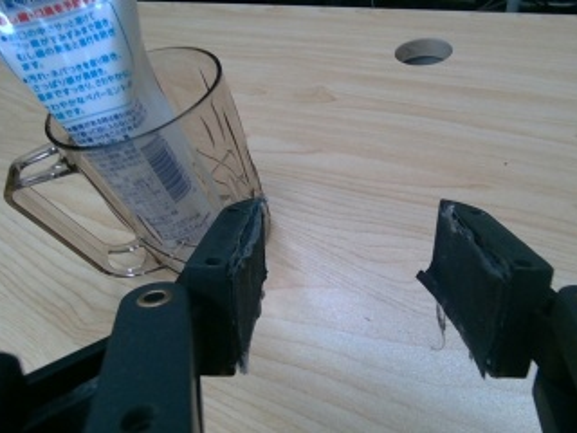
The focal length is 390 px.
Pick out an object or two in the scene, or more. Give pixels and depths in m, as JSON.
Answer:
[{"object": "mug", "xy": [208, 154], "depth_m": 0.168}]

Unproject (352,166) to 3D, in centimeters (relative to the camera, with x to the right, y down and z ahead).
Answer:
(4.3, -3.3, 25.9)

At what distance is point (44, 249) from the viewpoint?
0.899ft

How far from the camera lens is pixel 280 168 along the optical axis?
0.27 m

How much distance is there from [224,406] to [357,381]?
0.06 meters

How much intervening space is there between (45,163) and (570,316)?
38.5 centimetres

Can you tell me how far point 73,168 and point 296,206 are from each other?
0.12 m

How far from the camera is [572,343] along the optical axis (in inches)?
2.31

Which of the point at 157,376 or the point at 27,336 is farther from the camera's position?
the point at 27,336

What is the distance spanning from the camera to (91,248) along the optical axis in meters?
0.22

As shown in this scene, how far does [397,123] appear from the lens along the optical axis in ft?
0.92

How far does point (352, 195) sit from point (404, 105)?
0.10 m

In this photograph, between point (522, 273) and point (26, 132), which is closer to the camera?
point (522, 273)

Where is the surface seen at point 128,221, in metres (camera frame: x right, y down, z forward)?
(-0.074, 0.002, 0.188)

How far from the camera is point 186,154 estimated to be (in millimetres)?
162

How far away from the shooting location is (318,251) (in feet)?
0.72

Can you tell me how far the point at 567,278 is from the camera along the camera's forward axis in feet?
0.58
